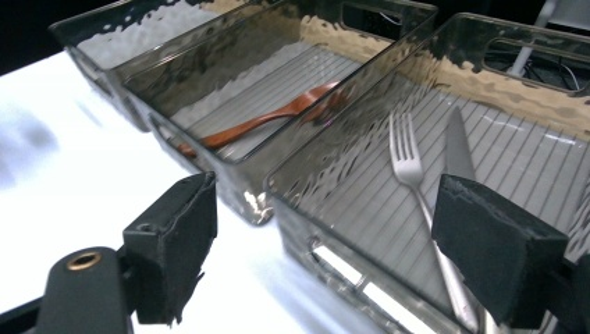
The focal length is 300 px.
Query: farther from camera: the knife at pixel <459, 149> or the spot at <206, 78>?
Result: The more distant is the spot at <206, 78>.
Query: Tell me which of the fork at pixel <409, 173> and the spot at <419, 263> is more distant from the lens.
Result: The fork at pixel <409, 173> is more distant.
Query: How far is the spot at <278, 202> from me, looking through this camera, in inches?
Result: 6.3 inches or so.
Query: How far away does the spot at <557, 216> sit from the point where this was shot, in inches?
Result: Its depth is about 8.4 inches.
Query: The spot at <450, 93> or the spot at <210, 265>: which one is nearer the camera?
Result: Pretty sure it's the spot at <210, 265>.
